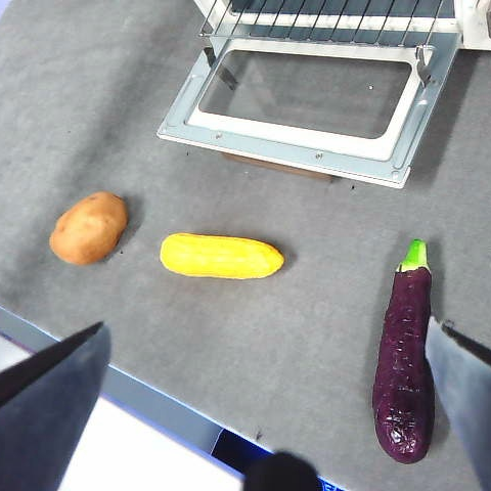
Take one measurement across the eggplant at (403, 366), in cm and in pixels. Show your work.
Actual size ≈ 15.5 cm
Edge pixels: (403, 259), (403, 462)
Size in pixels = 462 - 259 = 203 px
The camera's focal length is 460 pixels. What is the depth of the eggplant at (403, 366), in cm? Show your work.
Depth = focal length × actual size / size in pixels = 460 × 15.5 / 203 = 35.1 cm
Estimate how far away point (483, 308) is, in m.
0.376
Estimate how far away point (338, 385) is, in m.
0.398
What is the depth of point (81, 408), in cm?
11.1
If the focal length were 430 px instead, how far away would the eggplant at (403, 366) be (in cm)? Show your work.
Depth = focal length × actual size / size in pixels = 430 × 15.5 / 203 = 32.8 cm
